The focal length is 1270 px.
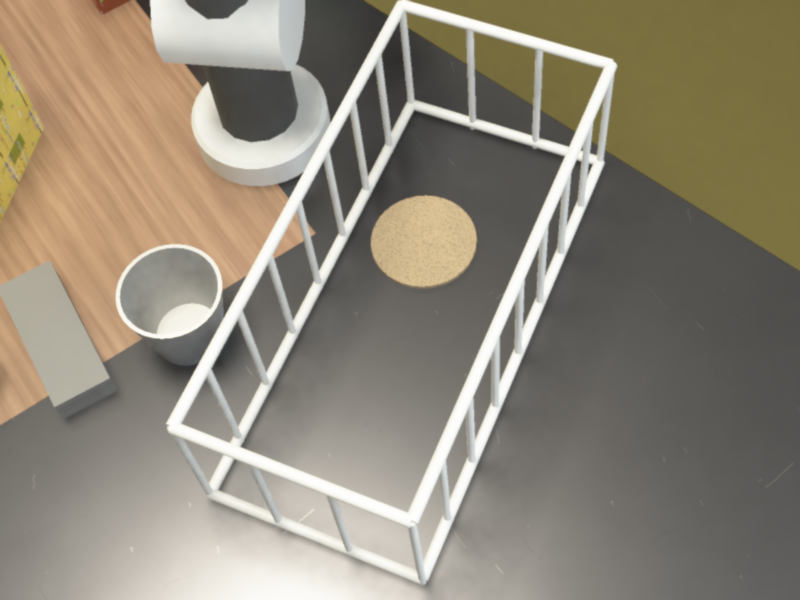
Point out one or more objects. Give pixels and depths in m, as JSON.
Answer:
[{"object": "block", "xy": [57, 340], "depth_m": 1.043}]

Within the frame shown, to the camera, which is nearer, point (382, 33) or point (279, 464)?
point (279, 464)

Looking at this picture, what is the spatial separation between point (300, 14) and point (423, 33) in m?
1.13

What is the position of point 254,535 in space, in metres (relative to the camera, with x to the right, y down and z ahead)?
(-0.112, 0.181, 0.979)

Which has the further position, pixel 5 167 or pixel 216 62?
pixel 5 167

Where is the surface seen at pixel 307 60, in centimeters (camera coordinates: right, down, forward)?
(-8.7, -22.6, 119.6)

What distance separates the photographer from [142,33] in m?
1.23

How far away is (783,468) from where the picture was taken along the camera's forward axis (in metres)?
0.97

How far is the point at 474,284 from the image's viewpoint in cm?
107.0

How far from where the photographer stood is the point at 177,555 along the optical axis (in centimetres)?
97.5

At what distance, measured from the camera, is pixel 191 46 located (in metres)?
0.99

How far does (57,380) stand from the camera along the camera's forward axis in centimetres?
102.6

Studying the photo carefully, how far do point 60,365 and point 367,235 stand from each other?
10.99 inches

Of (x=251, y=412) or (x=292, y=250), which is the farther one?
(x=292, y=250)

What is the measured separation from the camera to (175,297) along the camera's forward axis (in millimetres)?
1065

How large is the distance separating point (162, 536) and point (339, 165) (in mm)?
364

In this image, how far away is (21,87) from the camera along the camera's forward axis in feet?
3.69

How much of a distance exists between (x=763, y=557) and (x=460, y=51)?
133.1cm
